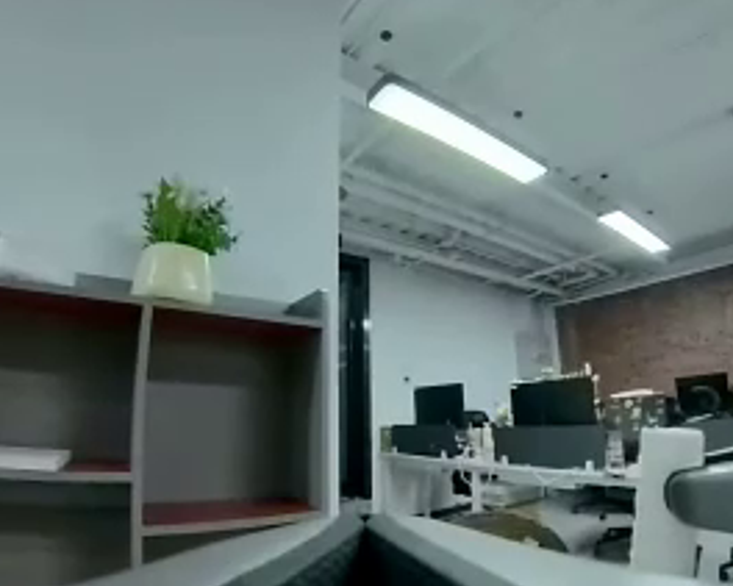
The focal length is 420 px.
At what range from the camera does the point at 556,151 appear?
263.4 centimetres

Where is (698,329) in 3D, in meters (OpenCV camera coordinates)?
(3.380, 0.327, 3.636)

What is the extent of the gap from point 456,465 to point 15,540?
8.746ft

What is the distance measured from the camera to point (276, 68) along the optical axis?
81.5 centimetres

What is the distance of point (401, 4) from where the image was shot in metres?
1.642

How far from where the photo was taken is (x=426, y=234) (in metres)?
3.819

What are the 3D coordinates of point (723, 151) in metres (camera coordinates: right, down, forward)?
(2.527, -1.037, 2.410)

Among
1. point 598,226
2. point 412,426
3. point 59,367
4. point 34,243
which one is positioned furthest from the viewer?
point 598,226

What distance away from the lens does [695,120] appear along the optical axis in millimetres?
2186

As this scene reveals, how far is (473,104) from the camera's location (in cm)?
224.6

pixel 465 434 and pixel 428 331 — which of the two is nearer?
pixel 465 434

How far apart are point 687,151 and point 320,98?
2.902 metres

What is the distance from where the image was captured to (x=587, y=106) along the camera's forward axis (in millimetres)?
2203

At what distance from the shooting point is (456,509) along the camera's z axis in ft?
11.505

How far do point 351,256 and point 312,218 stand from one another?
3032mm

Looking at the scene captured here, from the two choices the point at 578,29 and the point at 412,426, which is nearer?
the point at 578,29

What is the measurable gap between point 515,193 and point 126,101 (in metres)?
2.972

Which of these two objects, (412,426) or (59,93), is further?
(412,426)

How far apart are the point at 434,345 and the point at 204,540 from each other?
3604 mm

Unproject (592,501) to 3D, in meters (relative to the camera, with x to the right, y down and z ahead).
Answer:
(2.022, 1.825, 3.212)

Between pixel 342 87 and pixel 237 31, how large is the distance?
1.205m

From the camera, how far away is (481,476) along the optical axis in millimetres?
2642

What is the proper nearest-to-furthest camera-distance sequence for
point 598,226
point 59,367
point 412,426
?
point 59,367, point 412,426, point 598,226
